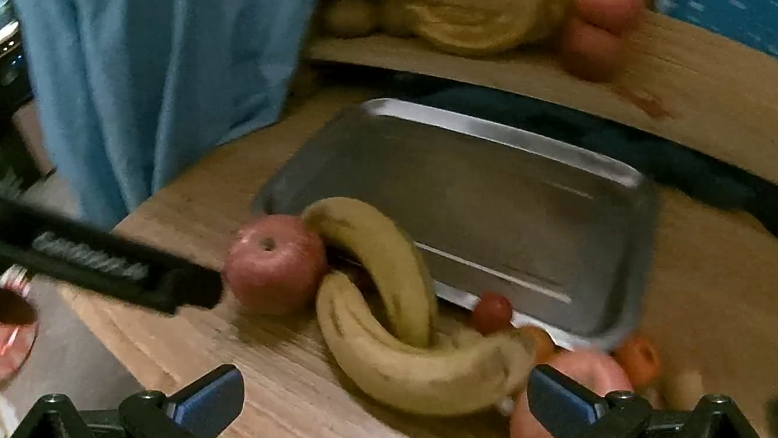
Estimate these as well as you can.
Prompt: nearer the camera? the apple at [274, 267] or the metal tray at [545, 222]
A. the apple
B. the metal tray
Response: A

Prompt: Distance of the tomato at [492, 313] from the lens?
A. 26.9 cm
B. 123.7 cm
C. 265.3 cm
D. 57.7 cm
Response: A

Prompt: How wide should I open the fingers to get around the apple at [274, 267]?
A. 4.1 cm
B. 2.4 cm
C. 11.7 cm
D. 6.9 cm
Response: D

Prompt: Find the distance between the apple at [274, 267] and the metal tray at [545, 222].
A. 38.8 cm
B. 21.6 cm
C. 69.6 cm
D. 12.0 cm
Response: B

